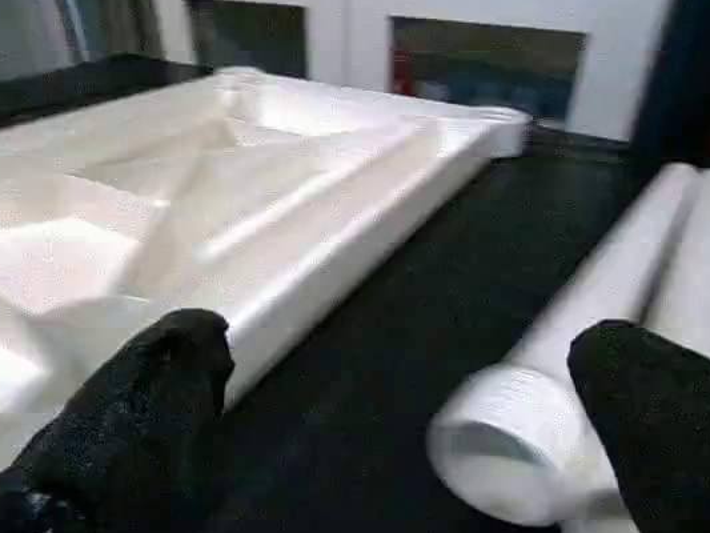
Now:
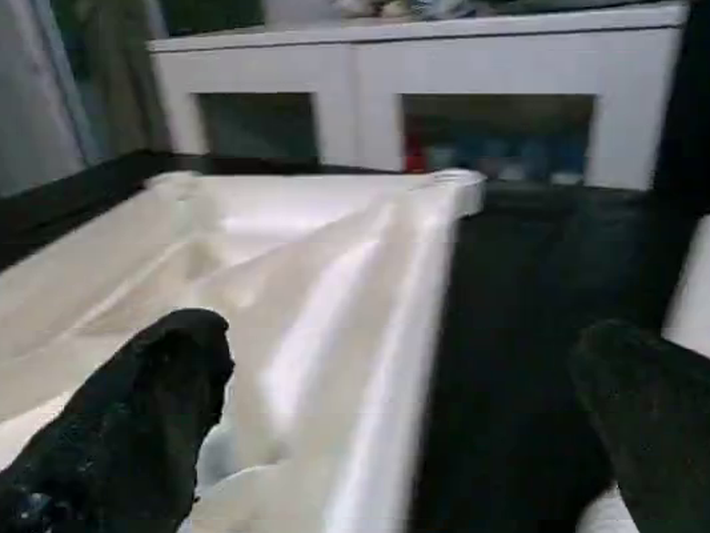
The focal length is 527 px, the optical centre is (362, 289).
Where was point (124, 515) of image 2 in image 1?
on the gripper
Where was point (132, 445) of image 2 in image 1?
on the gripper
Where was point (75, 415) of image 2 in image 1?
on the gripper
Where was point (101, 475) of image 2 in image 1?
on the gripper
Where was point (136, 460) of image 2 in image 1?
on the gripper
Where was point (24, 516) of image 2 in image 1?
on the gripper
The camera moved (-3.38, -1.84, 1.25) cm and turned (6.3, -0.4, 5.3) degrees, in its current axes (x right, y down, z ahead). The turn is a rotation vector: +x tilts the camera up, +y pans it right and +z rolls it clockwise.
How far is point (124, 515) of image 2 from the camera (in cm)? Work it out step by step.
Same point in image 1: it moves with the camera, so can't triangulate
Depth ~ 6.4 cm
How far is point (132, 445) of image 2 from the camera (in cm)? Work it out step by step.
Same point in image 1: it moves with the camera, so can't triangulate
Depth ~ 6.5 cm
